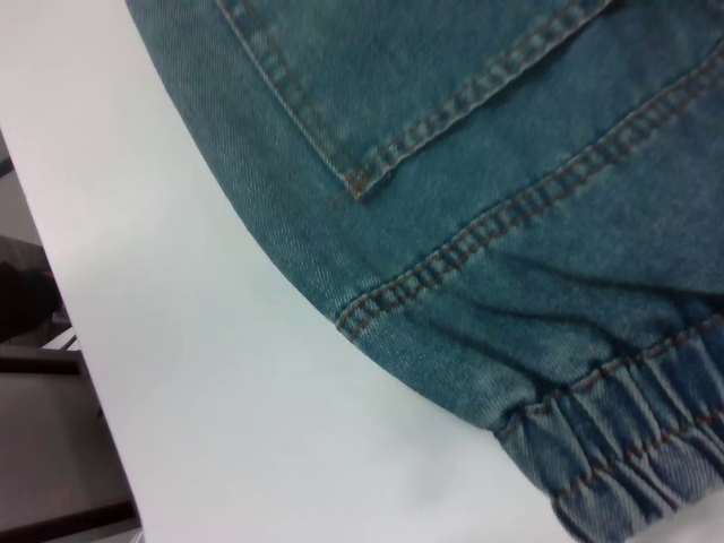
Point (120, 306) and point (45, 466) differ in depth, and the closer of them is point (120, 306).
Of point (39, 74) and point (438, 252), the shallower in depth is point (438, 252).
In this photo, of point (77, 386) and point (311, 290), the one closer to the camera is point (311, 290).
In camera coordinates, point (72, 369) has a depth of twenty-four inches.
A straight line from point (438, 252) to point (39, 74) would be eight inches long.
